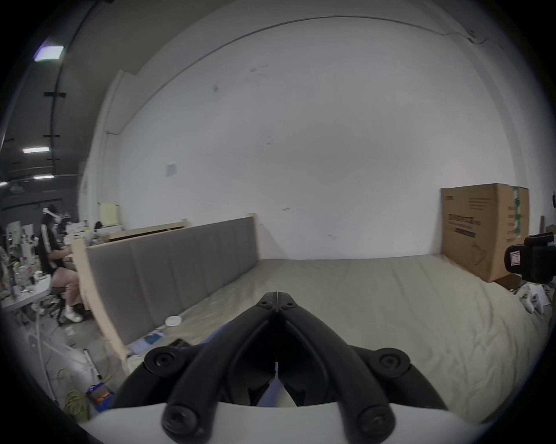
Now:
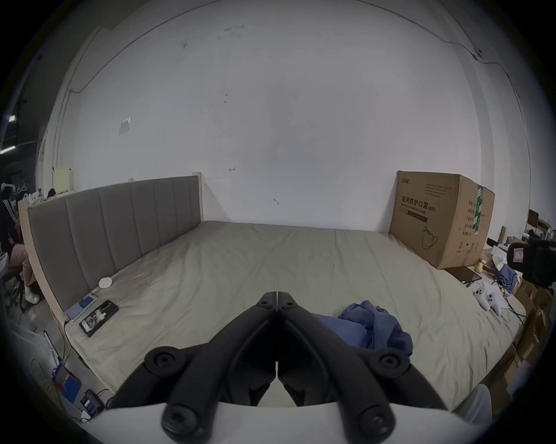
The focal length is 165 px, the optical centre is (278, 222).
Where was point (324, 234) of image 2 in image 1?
[381, 263]
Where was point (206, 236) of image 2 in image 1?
[268, 275]
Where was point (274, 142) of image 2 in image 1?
[323, 179]
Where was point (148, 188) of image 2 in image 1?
[211, 232]
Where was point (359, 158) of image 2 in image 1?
[404, 183]
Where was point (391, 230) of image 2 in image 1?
[443, 250]
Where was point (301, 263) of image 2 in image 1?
[365, 296]
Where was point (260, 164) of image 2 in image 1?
[312, 202]
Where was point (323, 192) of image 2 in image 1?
[375, 222]
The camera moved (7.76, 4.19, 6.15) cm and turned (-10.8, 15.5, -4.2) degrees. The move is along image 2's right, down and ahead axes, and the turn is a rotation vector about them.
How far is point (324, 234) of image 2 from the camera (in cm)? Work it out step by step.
In image 1: (381, 263)
Lens distortion: too large to triangulate
Estimated depth ≈ 103.7 cm
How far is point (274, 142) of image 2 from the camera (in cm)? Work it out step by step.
In image 1: (323, 179)
Lens distortion: too large to triangulate
Estimated depth ≈ 105.4 cm
